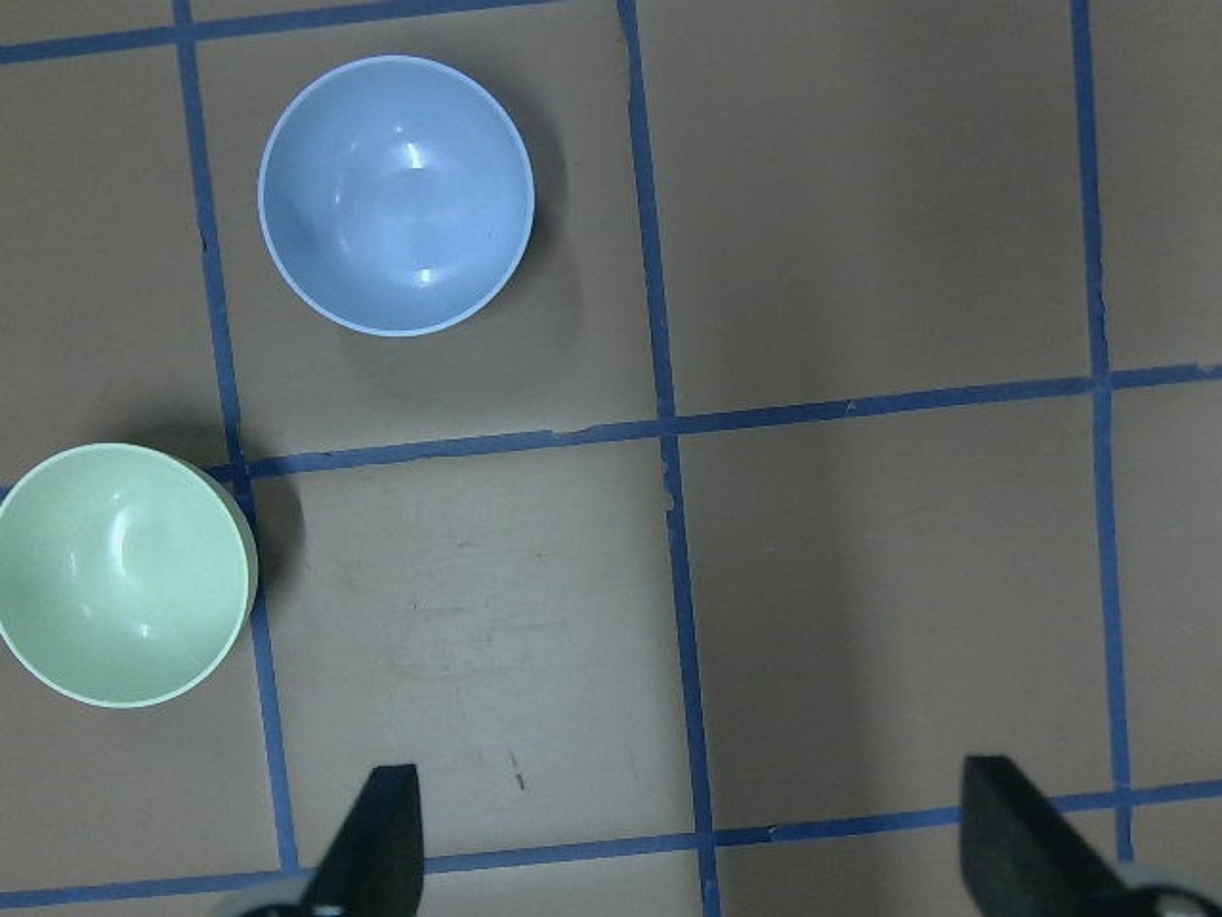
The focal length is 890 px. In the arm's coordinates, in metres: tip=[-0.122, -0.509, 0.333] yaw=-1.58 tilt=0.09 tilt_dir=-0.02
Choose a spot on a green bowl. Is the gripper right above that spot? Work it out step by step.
Green bowl: at (128, 564)
Going straight down, the gripper lands at: (643, 551)
Error right in the picture ~ -0.288 m
Error up in the picture ~ 0.000 m
Picture right, in the arm's axes = (cos(yaw), sin(yaw)) = (cos(-1.58), sin(-1.58)) = (-0.009, -1.000)
Picture up, in the arm's axes = (-sin(yaw), cos(yaw)) = (1.000, -0.009)
Move = error right * picture right + error up * picture up = -0.288 * (-0.009, -1.000) + 0.000 * (1.000, -0.009) = (0.003, 0.288) m
Goal = tip + move = (-0.122, -0.509) + (0.003, 0.288) = (-0.119, -0.221) m
Distance to move = sqrt(0.003**2 + 0.288**2) = 0.288 m
Lined up (within 0.02 m)? 0.288 >= 0.02, so no
